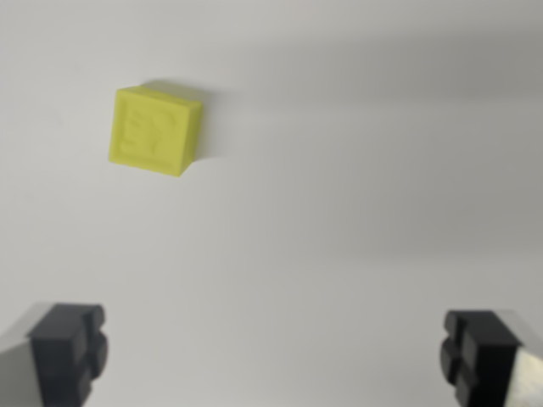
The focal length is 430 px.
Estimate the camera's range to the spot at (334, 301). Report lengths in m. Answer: 0.413 m
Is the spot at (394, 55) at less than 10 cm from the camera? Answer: Nope
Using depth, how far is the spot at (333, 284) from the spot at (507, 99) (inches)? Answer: 8.6 in
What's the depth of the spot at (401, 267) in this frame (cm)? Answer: 40.3 cm
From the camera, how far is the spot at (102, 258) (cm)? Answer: 39.9 cm
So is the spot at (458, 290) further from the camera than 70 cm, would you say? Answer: Nope
